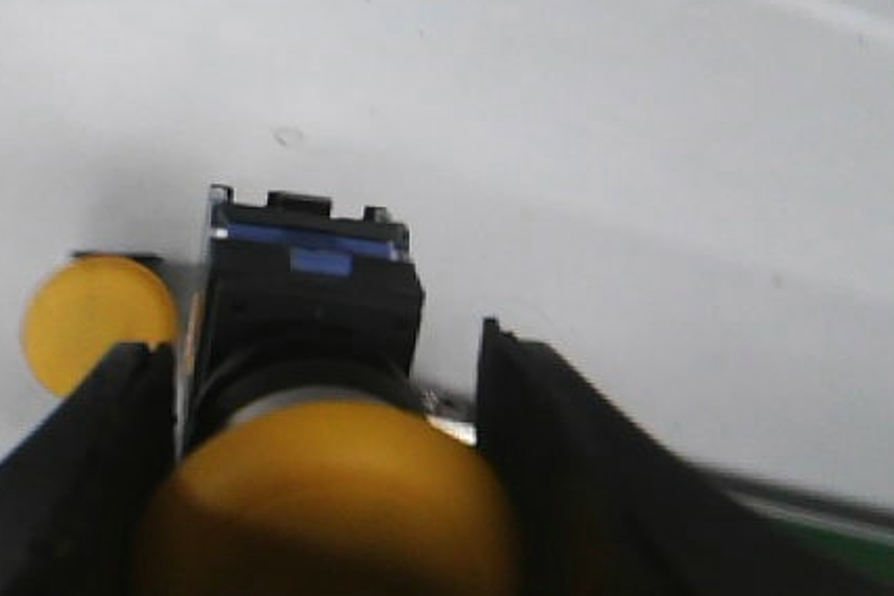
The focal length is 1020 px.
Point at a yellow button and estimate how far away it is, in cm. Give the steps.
Location: (99, 304)
Opposite edges: (25, 350), (161, 282)
Span in the image = √((161 - 25)² + (350 - 282)²) = 152 px
Physical span ≈ 3.7 cm
Depth = focal length · physical span / span in the image = 1020 · 3.7 / 152 = 24.8 cm
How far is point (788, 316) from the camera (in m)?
0.36
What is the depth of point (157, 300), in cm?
25.9
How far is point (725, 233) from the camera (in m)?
0.36
